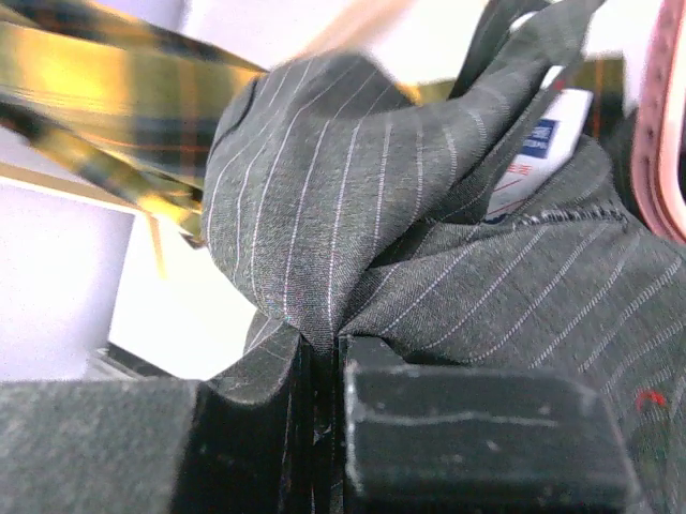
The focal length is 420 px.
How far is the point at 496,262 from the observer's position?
0.122 m

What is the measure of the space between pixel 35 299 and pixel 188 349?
0.943ft

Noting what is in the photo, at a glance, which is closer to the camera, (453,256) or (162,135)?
(453,256)

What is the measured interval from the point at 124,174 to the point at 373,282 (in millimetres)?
531

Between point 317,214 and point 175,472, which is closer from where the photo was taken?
point 175,472

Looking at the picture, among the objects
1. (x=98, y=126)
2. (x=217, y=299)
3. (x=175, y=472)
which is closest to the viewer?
(x=175, y=472)

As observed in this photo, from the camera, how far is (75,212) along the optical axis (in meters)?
0.712

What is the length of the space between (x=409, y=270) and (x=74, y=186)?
2.171ft

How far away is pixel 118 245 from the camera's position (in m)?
0.780

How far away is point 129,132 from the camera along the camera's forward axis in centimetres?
28.8

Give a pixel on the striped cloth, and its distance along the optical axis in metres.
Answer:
(323, 214), 0.120 metres

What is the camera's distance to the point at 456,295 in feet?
0.380

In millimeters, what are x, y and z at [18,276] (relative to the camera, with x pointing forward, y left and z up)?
(660, 527, -36)

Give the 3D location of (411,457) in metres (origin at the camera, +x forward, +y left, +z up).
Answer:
(0.035, -0.005, -0.017)

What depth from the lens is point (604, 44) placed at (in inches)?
15.10

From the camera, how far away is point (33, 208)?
0.663m

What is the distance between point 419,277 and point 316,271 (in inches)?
1.11

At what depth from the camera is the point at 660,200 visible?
20.2 cm
